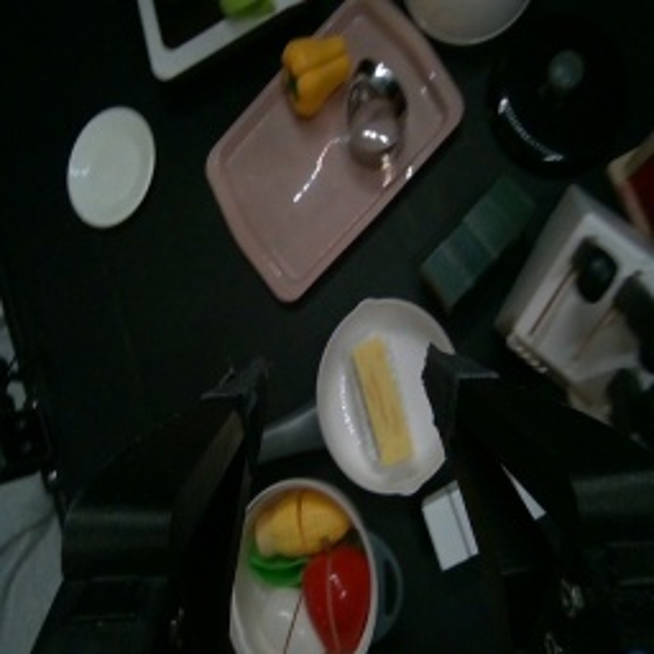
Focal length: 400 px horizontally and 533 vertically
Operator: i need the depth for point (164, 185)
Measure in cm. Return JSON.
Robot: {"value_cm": 42.8}
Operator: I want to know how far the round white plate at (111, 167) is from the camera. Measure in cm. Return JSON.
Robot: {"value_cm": 44.2}
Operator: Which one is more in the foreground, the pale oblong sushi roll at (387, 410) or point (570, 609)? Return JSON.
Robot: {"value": "point (570, 609)"}
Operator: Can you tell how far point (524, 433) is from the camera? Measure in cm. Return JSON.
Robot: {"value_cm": 8.6}
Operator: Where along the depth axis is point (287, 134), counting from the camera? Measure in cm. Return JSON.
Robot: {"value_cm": 41.0}
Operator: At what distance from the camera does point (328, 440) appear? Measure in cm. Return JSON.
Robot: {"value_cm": 32.2}
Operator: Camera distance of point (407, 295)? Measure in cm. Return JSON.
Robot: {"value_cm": 36.4}
